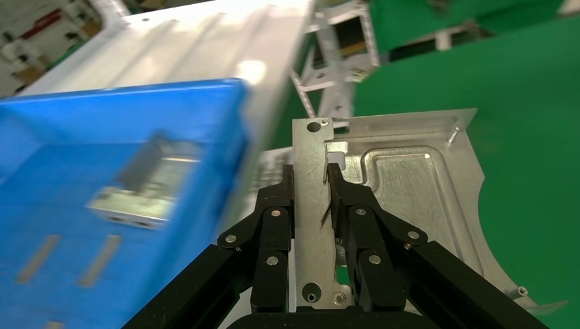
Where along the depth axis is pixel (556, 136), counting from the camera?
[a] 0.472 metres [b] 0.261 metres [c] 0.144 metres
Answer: [a]
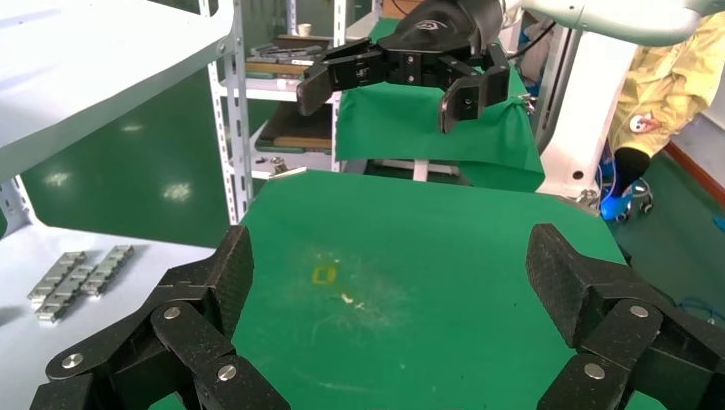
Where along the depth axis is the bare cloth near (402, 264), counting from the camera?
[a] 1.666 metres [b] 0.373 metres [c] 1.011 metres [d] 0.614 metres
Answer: [d]
